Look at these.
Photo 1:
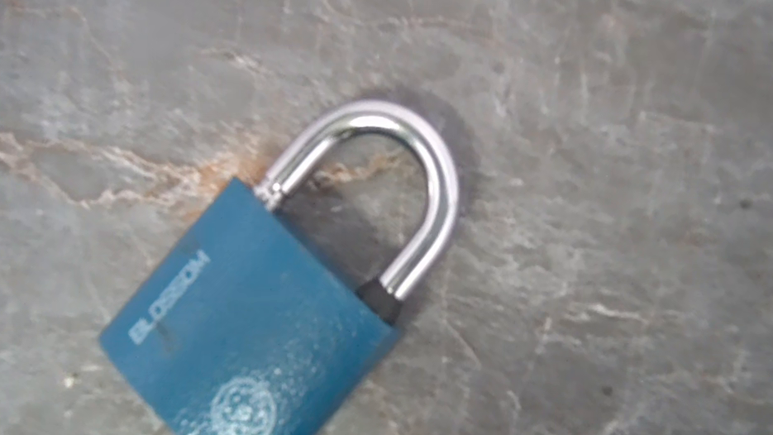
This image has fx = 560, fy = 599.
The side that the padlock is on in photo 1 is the left.
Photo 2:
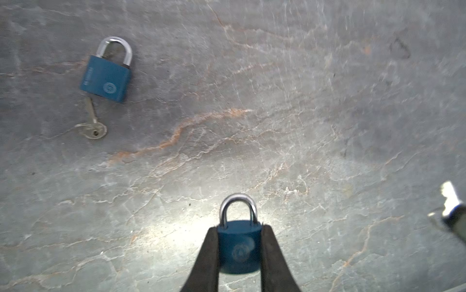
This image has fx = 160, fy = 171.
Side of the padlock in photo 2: left.
